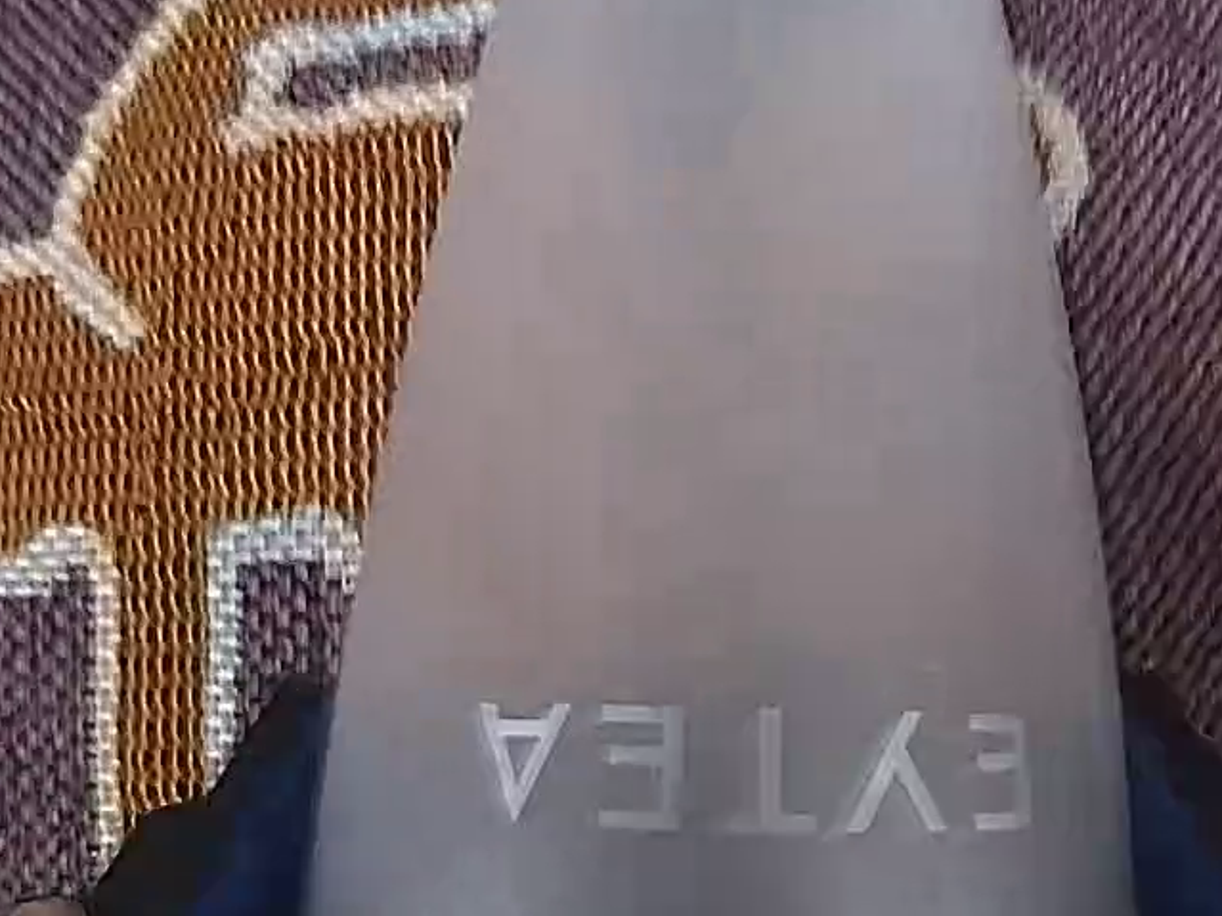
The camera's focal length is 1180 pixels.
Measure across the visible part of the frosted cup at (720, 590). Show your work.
True size ≈ 6.7 cm
Edges: (365, 528), (1115, 660)
Apparent size = √((1115 − 365)² + (660 − 528)²) = 762 px
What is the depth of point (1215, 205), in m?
0.17
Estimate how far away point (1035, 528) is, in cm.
9.8
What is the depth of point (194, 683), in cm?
14.1
